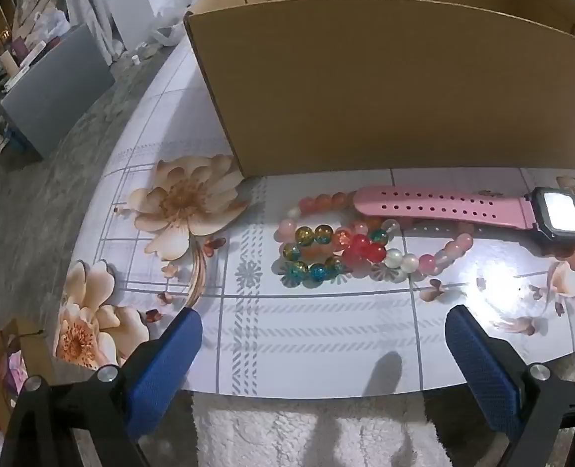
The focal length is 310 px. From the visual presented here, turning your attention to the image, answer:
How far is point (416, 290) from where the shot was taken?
0.145 m

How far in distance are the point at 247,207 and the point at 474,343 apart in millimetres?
145

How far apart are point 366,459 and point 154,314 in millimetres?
134

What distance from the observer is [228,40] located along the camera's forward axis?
10.9 centimetres

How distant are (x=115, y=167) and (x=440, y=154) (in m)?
0.245

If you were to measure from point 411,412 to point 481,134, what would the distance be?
15.7 cm

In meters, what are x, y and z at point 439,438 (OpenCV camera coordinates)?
(0.069, 0.101, 0.110)

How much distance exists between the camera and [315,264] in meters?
0.154

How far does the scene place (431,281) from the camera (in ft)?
0.478

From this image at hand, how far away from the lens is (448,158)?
168 millimetres

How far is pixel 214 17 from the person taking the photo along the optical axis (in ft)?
0.325

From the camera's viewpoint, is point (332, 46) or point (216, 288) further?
point (216, 288)

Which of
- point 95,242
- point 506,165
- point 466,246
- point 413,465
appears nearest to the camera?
point 413,465

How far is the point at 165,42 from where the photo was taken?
52.04 inches

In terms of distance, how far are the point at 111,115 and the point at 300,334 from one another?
136.9 centimetres

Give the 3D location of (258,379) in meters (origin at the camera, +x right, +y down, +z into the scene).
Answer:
(-0.016, 0.071, 0.136)

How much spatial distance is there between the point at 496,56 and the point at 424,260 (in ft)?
0.359

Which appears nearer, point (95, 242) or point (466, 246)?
point (466, 246)

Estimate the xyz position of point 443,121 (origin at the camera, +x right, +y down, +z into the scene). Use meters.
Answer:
(0.083, -0.061, 0.141)

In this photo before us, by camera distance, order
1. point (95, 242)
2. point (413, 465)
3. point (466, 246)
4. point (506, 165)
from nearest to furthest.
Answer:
1. point (413, 465)
2. point (466, 246)
3. point (506, 165)
4. point (95, 242)

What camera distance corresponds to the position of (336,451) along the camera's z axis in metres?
0.116

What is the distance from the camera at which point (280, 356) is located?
141mm
